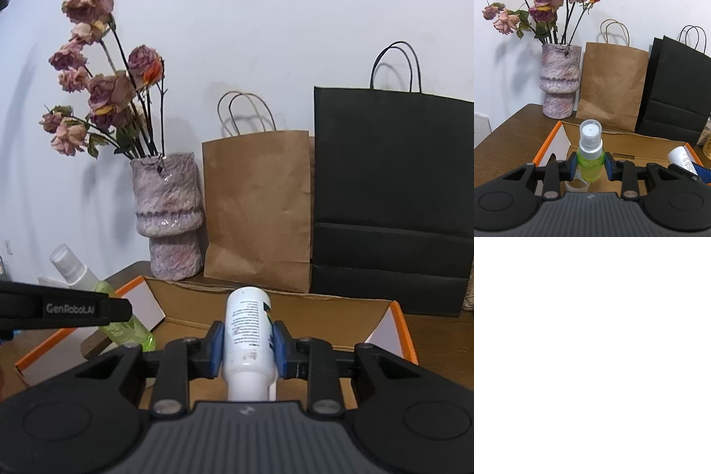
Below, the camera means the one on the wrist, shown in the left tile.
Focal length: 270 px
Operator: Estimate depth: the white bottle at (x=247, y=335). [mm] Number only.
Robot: 122
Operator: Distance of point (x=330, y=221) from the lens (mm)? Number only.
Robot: 365
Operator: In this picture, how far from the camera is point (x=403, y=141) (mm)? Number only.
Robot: 298
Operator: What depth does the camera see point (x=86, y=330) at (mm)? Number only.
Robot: 258
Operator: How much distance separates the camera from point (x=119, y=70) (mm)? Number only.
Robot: 339
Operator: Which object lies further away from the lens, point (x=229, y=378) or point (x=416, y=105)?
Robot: point (x=416, y=105)
